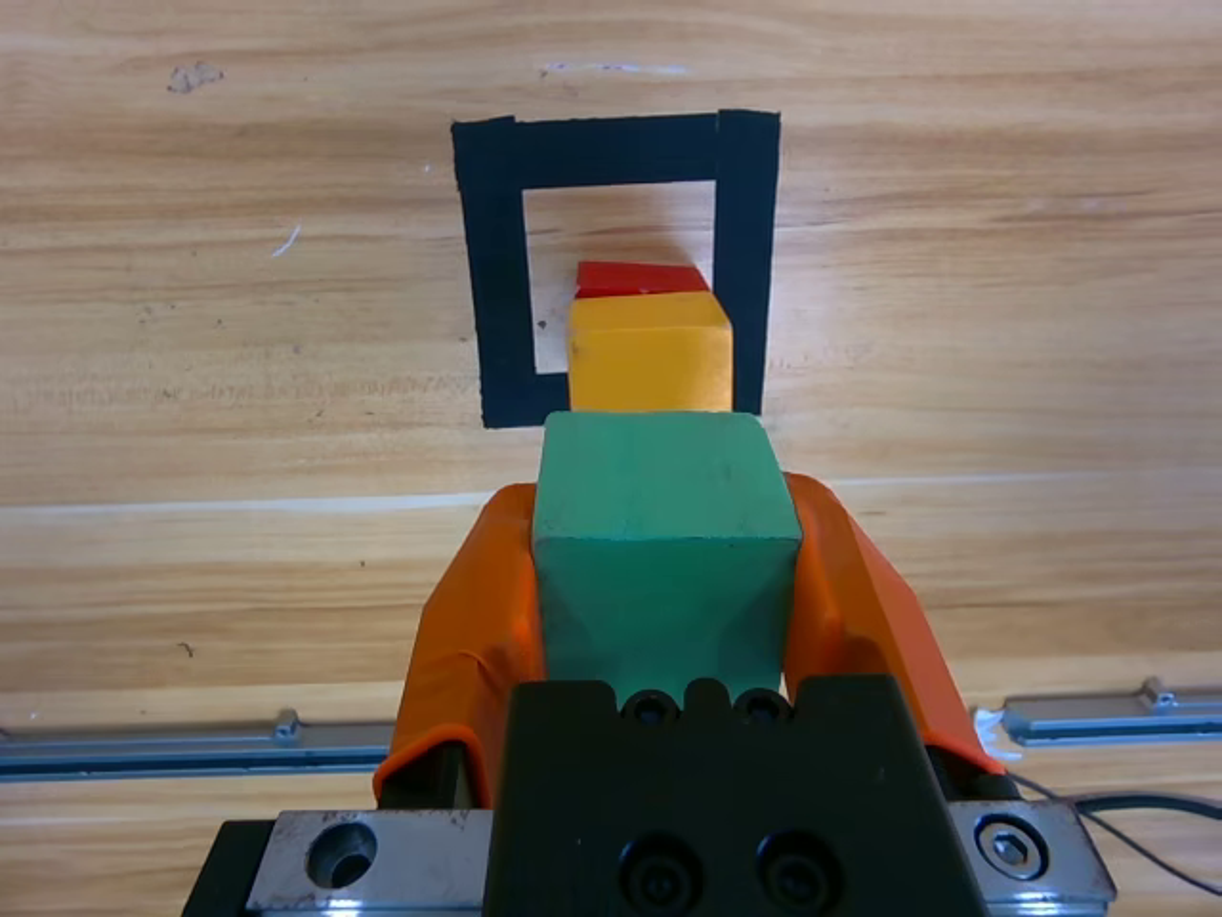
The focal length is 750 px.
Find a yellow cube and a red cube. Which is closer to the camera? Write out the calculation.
Yellow cube: at (652, 354), depth ≈ 18.3 cm
Red cube: at (631, 279), depth ≈ 23.0 cm
Compare the depths: 18.3 < 23.0
Answer: yellow cube
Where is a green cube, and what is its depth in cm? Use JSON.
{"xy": [663, 547], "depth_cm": 11.6}
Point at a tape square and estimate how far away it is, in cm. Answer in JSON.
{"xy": [493, 268], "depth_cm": 25.2}
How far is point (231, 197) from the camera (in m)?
0.240
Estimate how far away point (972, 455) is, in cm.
28.5
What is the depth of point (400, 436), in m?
0.278
